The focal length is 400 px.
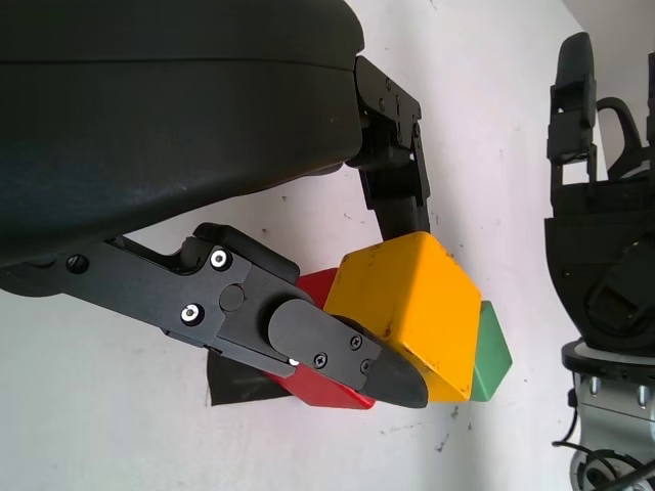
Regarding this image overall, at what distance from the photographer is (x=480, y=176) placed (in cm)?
38.4

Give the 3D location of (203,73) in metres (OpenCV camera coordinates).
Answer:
(-0.018, -0.024, 0.057)

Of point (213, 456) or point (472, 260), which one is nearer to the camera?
point (213, 456)

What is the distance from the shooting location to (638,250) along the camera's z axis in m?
0.209

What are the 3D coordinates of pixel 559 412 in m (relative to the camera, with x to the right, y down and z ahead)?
(0.240, 0.176, 0.411)

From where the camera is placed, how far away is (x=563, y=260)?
256 millimetres

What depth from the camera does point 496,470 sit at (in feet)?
1.059

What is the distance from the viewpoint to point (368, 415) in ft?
0.808

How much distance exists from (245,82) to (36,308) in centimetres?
14.2

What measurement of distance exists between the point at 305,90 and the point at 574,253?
24.3 cm

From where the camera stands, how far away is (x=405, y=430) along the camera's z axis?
265 millimetres

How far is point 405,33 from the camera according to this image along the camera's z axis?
0.336 m

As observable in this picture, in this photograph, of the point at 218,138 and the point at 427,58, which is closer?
the point at 218,138

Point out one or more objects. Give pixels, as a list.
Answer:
- yellow block (416, 306)
- red block (319, 381)

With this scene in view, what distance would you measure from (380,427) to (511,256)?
234 millimetres

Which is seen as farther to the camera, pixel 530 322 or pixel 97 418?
pixel 530 322

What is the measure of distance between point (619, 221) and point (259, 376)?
228mm

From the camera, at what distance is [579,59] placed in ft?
0.861
